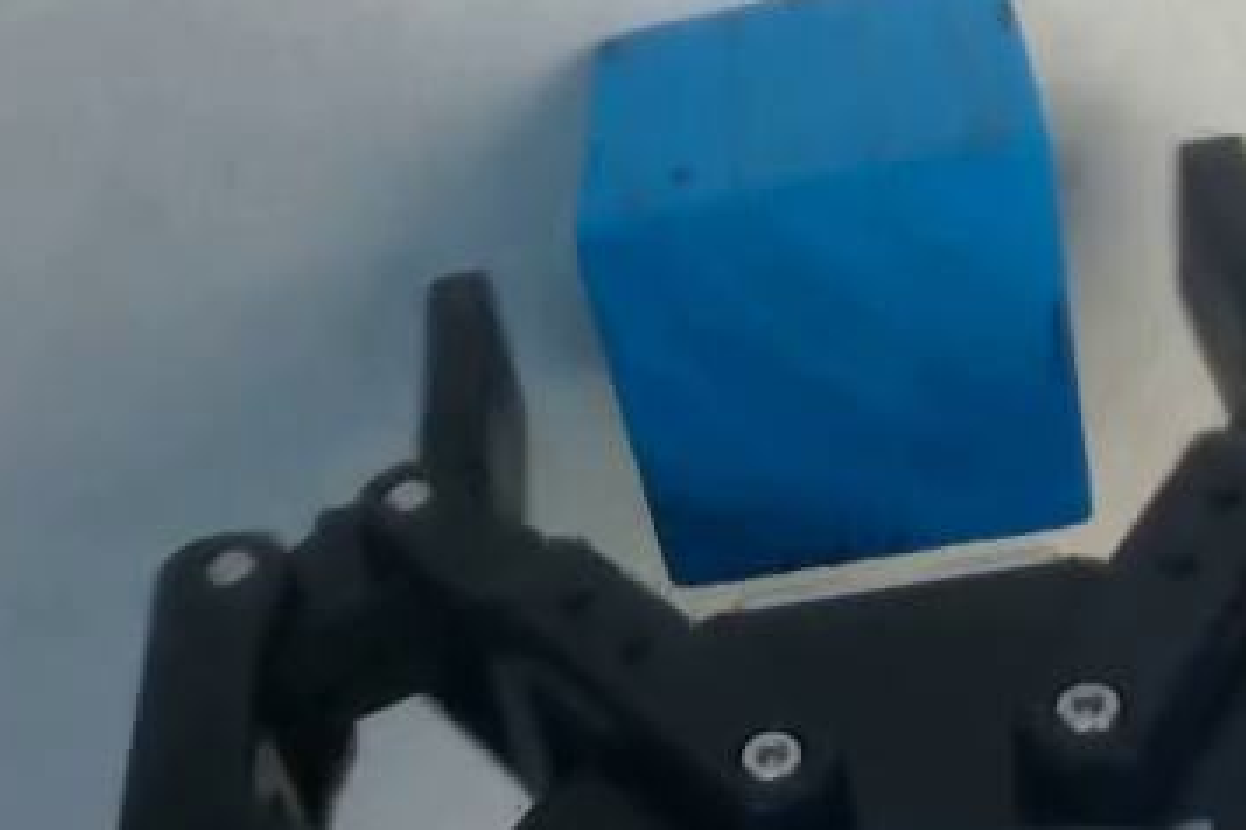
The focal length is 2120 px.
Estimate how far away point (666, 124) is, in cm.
23.5
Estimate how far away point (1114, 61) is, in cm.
26.0
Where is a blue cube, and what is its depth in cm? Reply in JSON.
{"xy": [827, 299], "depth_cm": 22.1}
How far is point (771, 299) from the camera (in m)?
0.222
